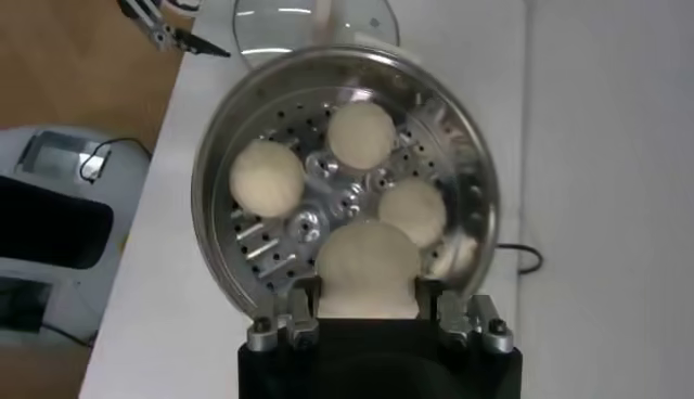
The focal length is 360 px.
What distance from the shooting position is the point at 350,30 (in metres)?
0.616

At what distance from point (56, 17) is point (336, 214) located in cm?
142.4

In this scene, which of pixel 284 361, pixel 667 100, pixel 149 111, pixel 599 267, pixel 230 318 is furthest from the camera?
pixel 149 111

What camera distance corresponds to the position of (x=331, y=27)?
60.7cm

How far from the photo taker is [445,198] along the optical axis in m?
0.393

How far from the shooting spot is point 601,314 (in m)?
0.572

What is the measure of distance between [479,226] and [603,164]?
406 mm

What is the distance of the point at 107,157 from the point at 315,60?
0.902 metres

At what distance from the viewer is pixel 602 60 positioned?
2.111 ft

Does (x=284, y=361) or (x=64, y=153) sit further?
(x=64, y=153)

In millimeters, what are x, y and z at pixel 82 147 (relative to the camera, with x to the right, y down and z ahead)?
(-755, -149, 990)

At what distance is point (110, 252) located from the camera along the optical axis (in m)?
0.924

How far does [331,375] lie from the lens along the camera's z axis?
127 mm

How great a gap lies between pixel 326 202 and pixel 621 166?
55.5 cm

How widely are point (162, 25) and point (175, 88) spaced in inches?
7.76

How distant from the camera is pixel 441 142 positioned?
411mm

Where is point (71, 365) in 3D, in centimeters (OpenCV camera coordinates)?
(-81.1, 47.7, 101.9)

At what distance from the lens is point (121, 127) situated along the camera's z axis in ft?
3.867

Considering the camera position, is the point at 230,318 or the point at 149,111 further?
the point at 149,111

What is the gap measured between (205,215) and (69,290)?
83.4 centimetres

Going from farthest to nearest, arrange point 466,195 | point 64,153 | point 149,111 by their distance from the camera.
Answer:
point 149,111 > point 64,153 > point 466,195

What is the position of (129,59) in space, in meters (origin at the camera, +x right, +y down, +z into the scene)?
(-0.772, -0.494, 1.226)

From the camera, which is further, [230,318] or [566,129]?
[566,129]
